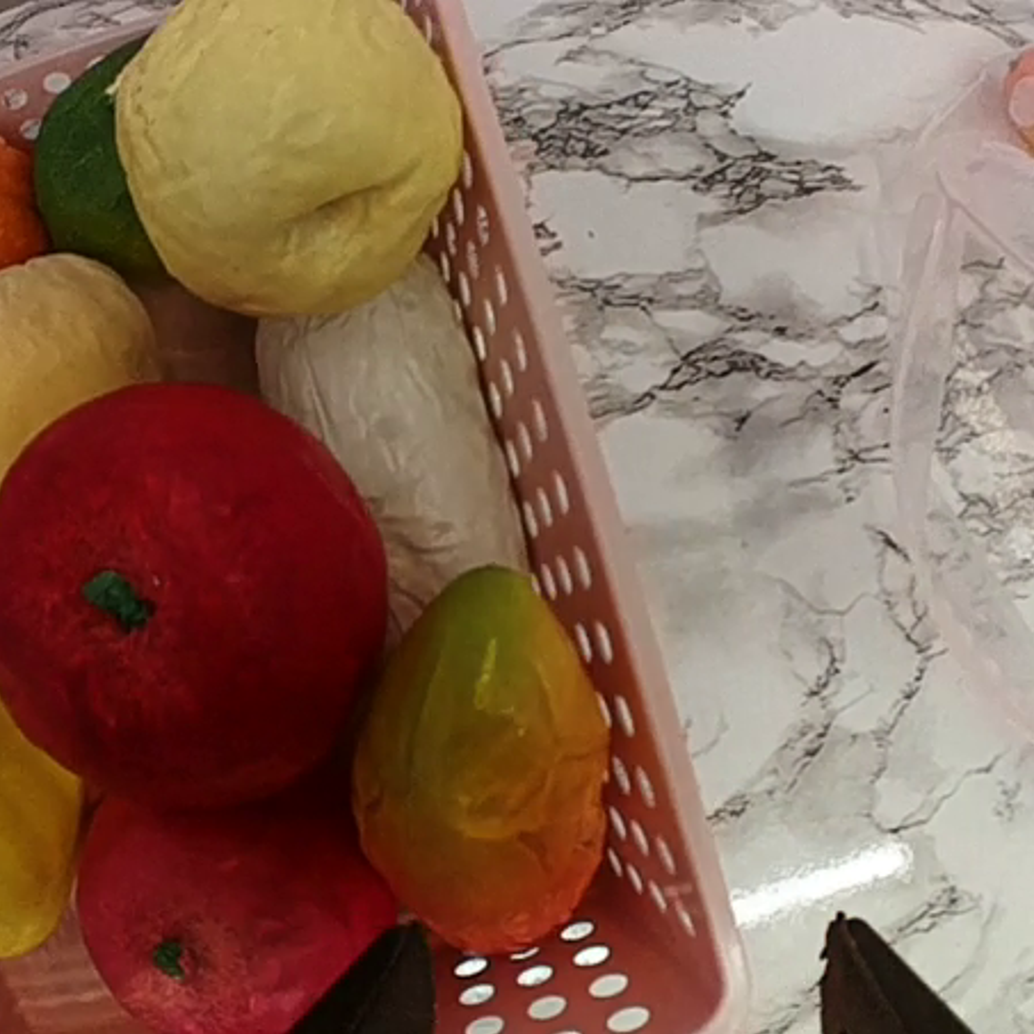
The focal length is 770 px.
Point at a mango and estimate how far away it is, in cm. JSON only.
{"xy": [485, 740], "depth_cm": 11.3}
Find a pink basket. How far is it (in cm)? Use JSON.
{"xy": [628, 1000], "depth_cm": 14.6}
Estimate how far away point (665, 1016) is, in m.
0.137
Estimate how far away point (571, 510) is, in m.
0.143
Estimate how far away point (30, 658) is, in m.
0.088
